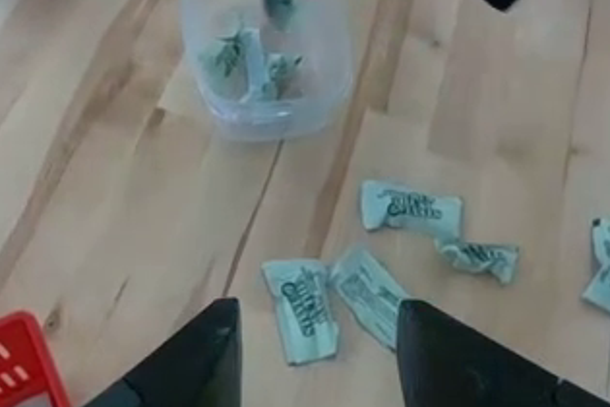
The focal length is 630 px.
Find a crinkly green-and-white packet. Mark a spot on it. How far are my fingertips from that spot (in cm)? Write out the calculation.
Where the fingertips would meet: at (322, 327), depth ≈ 11.0 cm
Crinkly green-and-white packet: at (396, 208), depth ≈ 37.0 cm
Ahead = object depth − fingertip depth = 37.0 − 11.0 = 26.0 cm
Right of the fingertips ≈ 6.7 cm
Down from the fingertips ≈ -2.4 cm
Total distance = √(ahead² + right² + down²) = √(26.0² + 6.7² + (-2.4)²) = 27.0 cm
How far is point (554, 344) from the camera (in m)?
0.34
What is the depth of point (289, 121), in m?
0.40
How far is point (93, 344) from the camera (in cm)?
33.4
